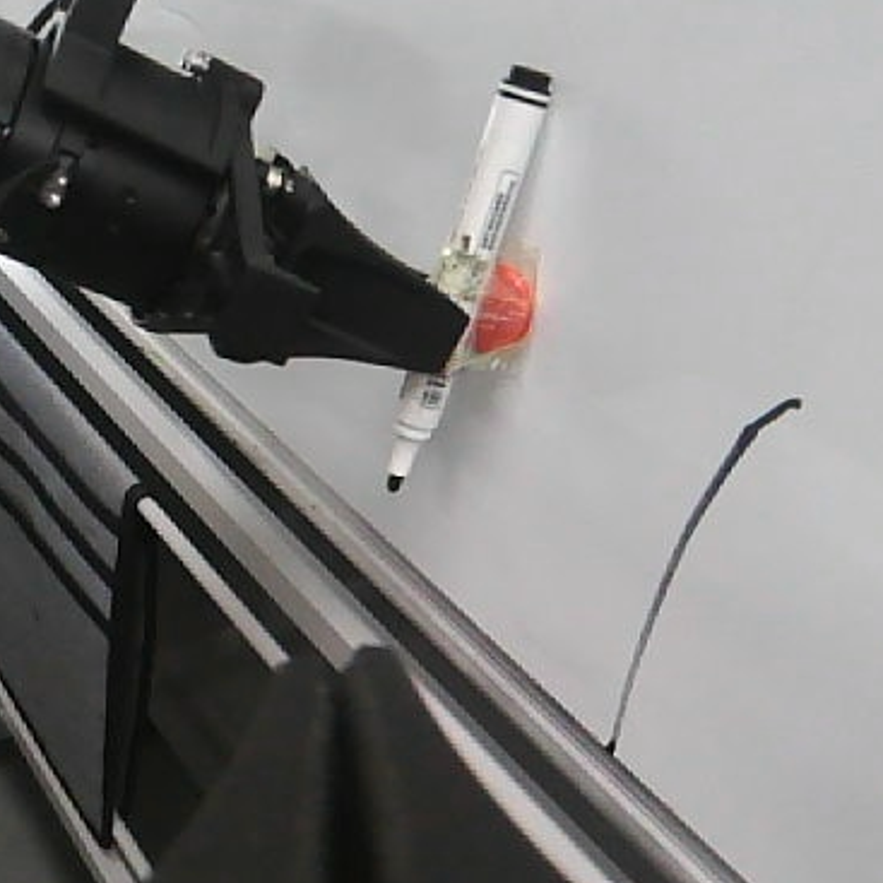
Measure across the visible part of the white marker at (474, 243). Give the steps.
Actual span ≈ 14.6 cm
Edges: (393, 488), (532, 70)
Span in the image = √((532 − 393)² + (488 − 70)²) = 441 px
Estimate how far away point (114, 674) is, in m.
0.702
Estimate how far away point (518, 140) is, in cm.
34.6
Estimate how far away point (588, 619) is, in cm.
36.8
